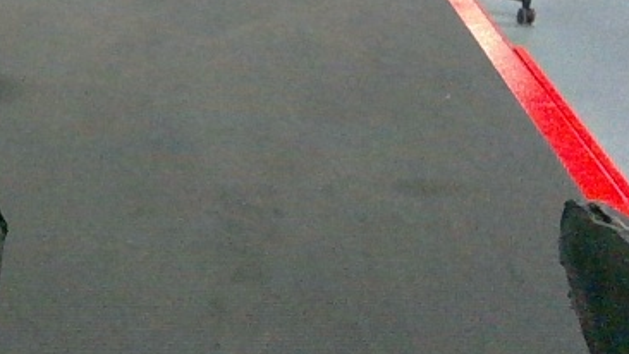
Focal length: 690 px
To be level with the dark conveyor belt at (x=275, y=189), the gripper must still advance 0.27 metres.
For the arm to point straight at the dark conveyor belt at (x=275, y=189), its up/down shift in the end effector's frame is 0.21 metres down.
